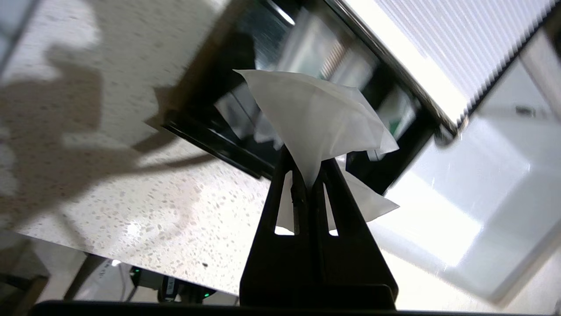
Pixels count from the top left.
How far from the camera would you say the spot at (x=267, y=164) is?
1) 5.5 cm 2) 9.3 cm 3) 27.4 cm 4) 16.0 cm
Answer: 3) 27.4 cm
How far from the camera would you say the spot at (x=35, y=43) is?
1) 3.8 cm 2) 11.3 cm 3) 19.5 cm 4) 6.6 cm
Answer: 3) 19.5 cm
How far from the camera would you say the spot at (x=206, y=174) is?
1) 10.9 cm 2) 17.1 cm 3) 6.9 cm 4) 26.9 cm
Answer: 4) 26.9 cm
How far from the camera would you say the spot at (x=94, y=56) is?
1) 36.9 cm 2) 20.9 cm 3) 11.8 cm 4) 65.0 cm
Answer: 2) 20.9 cm
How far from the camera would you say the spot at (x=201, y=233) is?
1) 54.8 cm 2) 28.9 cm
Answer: 2) 28.9 cm
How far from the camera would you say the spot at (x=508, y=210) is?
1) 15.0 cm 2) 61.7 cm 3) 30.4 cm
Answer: 2) 61.7 cm
